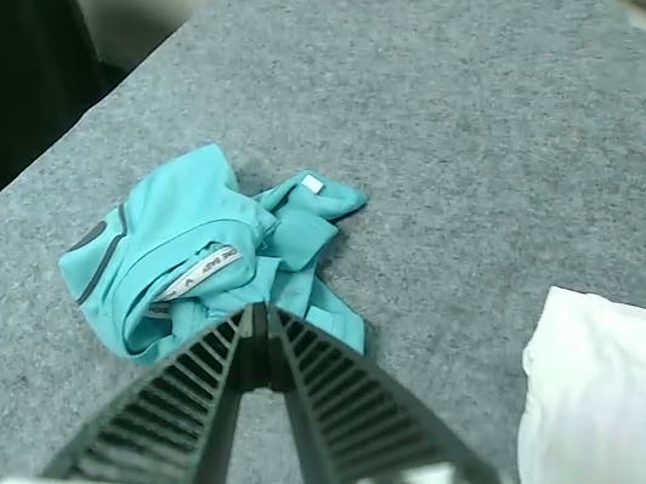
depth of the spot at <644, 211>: 0.350 metres
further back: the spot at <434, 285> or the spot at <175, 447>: the spot at <434, 285>
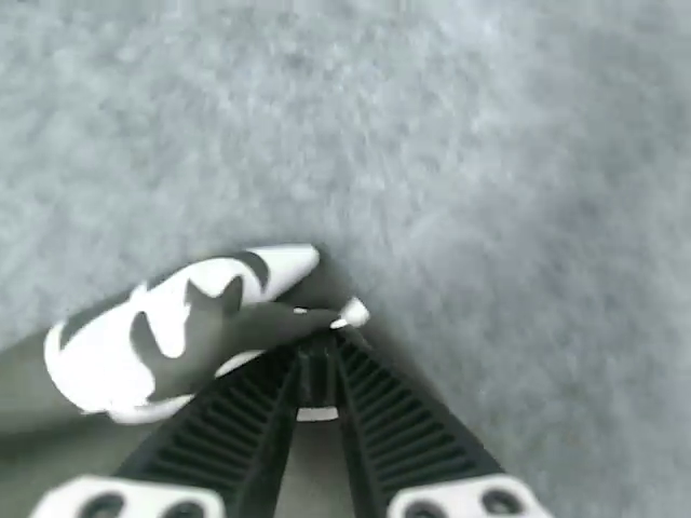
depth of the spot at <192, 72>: 0.113 metres
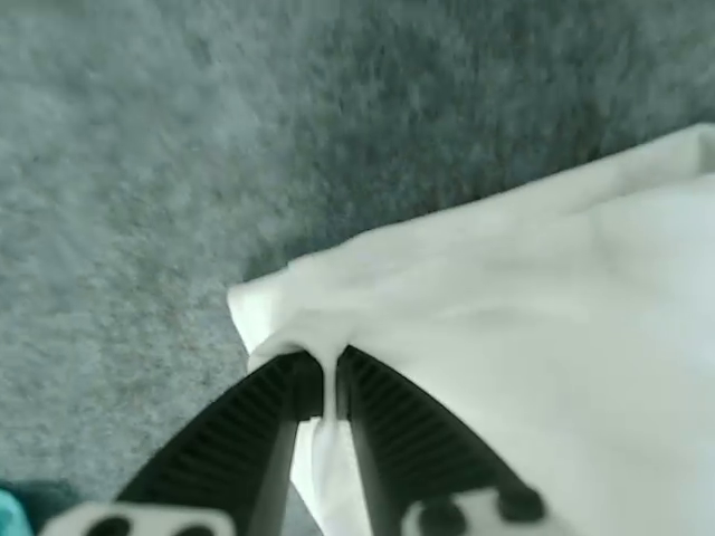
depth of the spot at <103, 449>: 0.171 metres
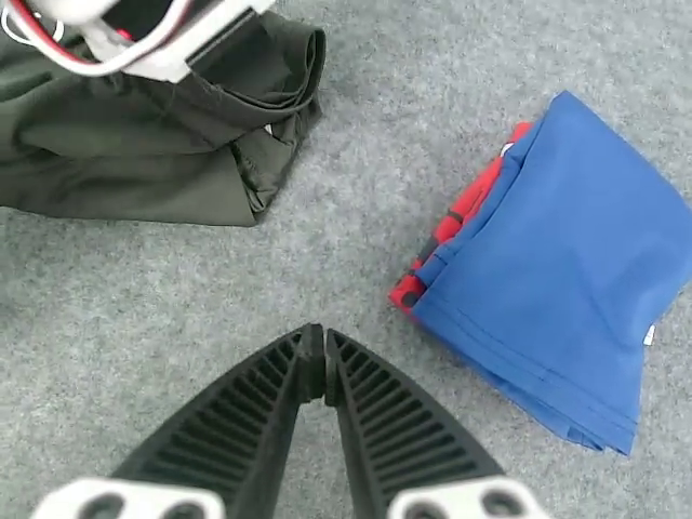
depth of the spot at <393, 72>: 0.325 metres
